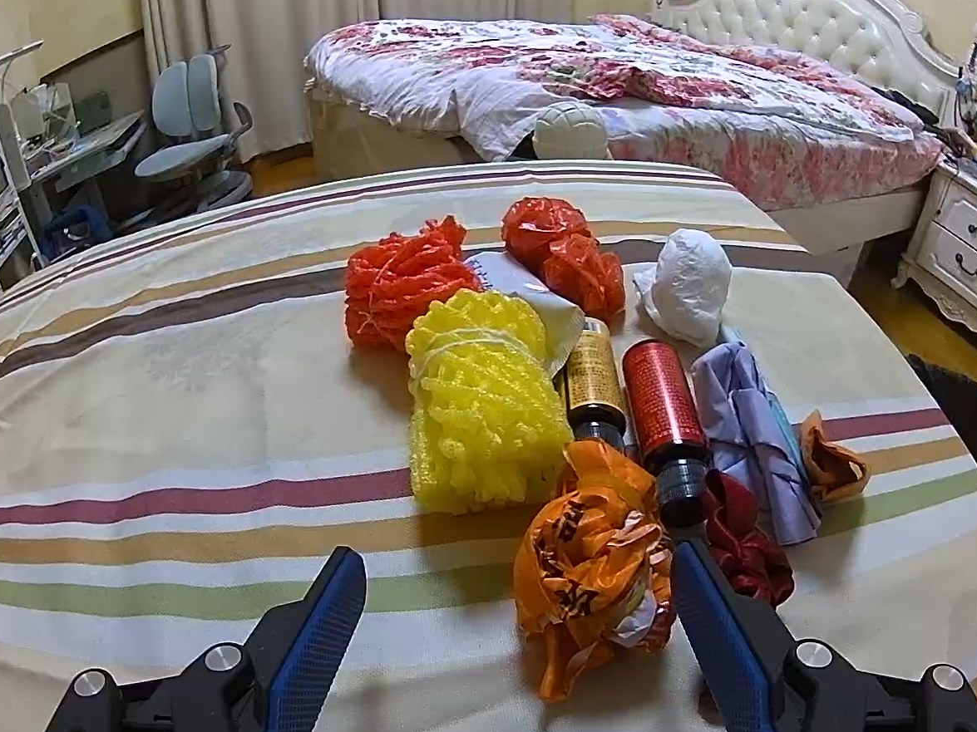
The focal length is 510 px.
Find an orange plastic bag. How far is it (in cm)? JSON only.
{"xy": [544, 234], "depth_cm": 22.1}
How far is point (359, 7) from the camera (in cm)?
191.7
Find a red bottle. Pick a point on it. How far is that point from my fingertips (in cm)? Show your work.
Where the fingertips would meet: at (515, 557), depth ≈ 13.1 cm
Red bottle: at (673, 448), depth ≈ 16.1 cm
Forward = object depth - fingertip depth = 16.1 - 13.1 = 3.0 cm
Right of the fingertips ≈ 5.2 cm
Down from the fingertips ≈ -2.7 cm
Distance = sqrt(forward^2 + right^2 + down^2) = sqrt(3.0^2 + 5.2^2 + (-2.7)^2) = 6.6 cm
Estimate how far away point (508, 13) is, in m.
2.310
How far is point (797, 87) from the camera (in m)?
1.059
